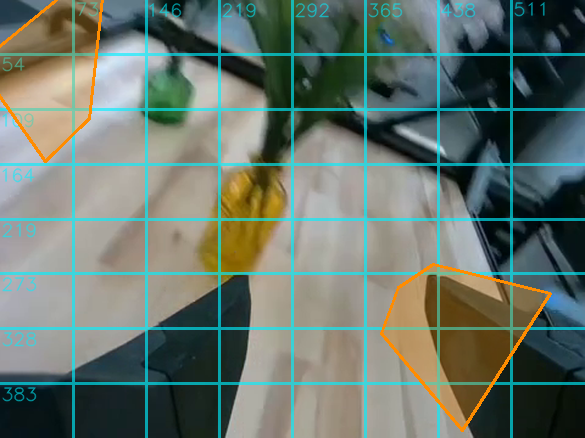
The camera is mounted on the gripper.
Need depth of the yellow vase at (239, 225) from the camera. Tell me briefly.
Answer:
Somewhere near 35.1cm.
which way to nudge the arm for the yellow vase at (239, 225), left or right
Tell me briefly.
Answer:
Looks like left.
